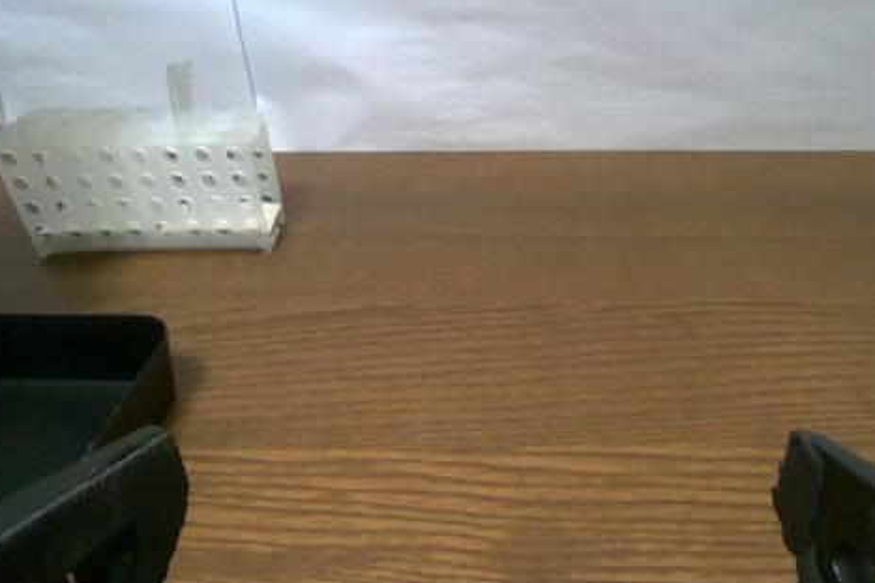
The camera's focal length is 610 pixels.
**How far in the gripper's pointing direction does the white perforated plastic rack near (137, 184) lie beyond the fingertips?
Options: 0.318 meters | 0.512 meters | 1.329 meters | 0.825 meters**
0.318 meters

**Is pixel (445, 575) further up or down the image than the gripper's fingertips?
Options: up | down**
down

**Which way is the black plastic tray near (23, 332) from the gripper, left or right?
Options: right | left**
left

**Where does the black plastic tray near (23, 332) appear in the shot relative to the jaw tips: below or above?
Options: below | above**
above

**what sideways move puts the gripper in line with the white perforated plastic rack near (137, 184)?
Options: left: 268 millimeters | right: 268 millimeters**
left: 268 millimeters

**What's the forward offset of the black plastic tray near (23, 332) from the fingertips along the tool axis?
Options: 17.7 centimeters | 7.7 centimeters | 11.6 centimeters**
17.7 centimeters

